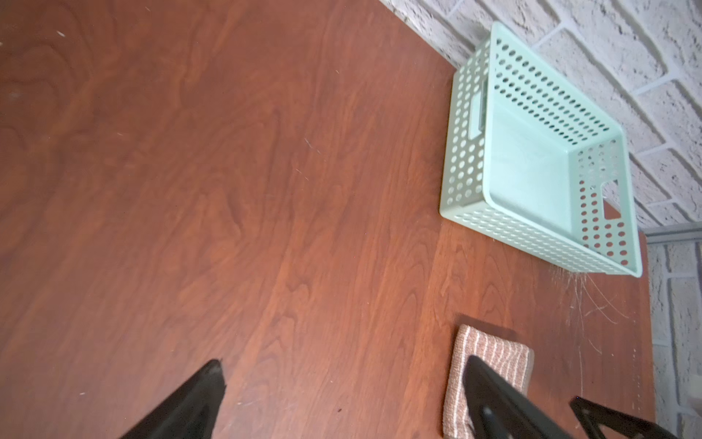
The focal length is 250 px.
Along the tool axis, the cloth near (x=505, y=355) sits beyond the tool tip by 0.152 m.
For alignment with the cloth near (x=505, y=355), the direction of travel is right.
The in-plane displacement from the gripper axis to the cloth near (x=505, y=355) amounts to 0.210 m right and 0.201 m down.
